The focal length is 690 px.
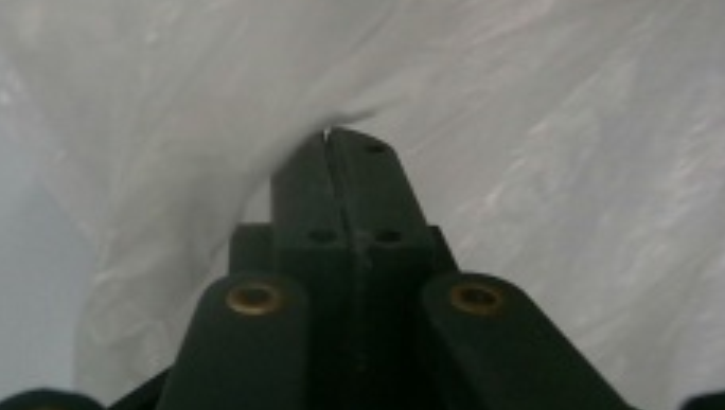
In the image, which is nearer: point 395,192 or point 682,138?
point 395,192

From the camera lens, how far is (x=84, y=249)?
5.03 inches

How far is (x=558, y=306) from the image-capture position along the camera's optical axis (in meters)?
0.165

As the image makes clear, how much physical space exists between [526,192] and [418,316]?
3.98 inches

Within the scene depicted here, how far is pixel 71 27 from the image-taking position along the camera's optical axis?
140 mm

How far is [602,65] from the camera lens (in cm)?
17.7

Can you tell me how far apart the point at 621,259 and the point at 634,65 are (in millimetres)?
48

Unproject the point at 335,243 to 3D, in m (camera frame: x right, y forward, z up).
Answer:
(-0.003, 0.081, -0.004)

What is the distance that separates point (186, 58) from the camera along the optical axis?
0.138 meters

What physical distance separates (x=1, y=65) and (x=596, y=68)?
14.0 centimetres

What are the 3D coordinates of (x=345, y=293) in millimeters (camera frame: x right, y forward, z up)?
(-2, 81, -10)

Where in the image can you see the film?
(618, 157)

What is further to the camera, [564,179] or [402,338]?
[564,179]

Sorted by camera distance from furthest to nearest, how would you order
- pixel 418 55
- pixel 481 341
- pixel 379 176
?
pixel 418 55 → pixel 379 176 → pixel 481 341

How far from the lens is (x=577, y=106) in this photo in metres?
0.174

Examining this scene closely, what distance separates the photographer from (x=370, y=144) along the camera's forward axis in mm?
112

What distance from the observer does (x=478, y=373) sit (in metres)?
0.064

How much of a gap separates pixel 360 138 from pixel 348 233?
3.6 centimetres
